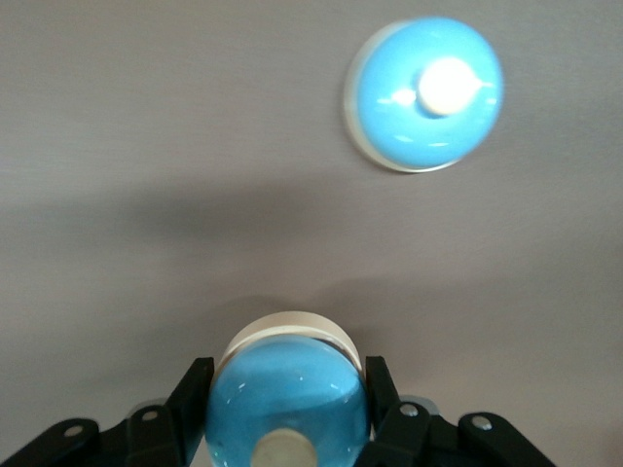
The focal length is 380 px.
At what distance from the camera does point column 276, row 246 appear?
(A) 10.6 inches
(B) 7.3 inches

(B) 7.3 inches

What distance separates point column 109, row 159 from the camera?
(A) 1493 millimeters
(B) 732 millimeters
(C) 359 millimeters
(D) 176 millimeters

(D) 176 millimeters

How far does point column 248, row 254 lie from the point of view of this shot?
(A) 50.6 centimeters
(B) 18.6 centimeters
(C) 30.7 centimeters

(B) 18.6 centimeters

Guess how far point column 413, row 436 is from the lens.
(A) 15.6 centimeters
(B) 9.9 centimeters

(B) 9.9 centimeters

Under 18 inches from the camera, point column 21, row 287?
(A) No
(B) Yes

(B) Yes

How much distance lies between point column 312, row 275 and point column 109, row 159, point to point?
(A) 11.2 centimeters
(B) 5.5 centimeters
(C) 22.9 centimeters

(A) 11.2 centimeters

